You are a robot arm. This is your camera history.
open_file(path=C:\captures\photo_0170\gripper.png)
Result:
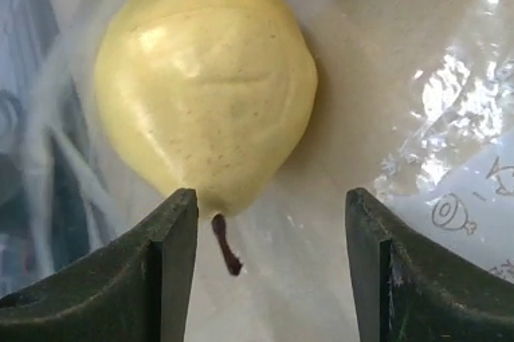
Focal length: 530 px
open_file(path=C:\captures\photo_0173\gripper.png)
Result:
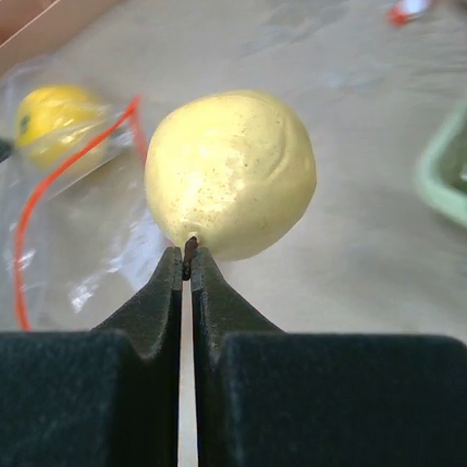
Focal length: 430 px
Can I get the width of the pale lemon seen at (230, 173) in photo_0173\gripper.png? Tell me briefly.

It measures about 6.7cm.

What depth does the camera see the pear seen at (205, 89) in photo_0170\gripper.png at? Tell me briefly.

Around 15.7cm.

